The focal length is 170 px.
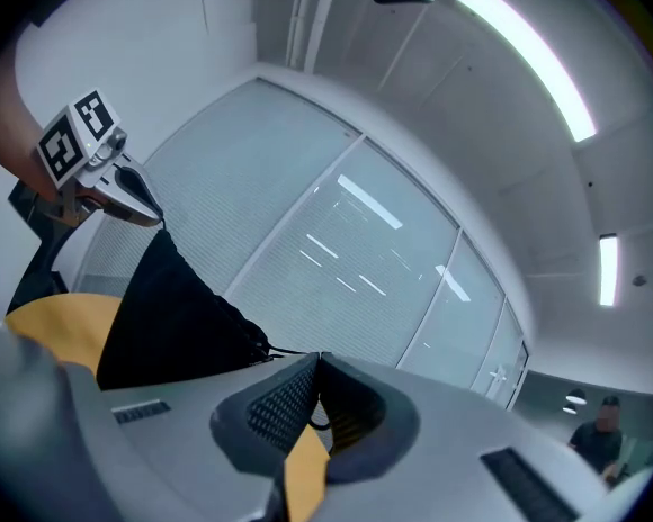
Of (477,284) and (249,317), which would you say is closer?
(249,317)

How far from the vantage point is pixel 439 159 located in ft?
4.25

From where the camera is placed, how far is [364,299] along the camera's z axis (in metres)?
0.95

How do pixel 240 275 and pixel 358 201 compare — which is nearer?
pixel 240 275

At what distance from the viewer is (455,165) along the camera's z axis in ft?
4.37

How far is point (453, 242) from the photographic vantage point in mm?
1177

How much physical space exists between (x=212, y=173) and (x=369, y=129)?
1.16 meters

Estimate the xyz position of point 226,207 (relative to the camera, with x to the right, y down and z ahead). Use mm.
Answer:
(-545, -299, 836)

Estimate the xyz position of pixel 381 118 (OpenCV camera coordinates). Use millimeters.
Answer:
(462, -1212, 1177)

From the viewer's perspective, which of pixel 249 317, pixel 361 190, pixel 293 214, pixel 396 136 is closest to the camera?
pixel 249 317

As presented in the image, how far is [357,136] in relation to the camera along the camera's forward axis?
1.08 meters

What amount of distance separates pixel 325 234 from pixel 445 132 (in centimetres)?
163.5

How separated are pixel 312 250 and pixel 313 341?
19.54 inches

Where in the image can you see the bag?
(172, 316)

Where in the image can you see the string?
[284, 350]

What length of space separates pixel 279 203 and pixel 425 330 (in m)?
1.24

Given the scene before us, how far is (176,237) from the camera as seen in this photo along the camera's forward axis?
0.75m

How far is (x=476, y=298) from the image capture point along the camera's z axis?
3.972 feet

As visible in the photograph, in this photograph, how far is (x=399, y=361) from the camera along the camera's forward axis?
0.96m
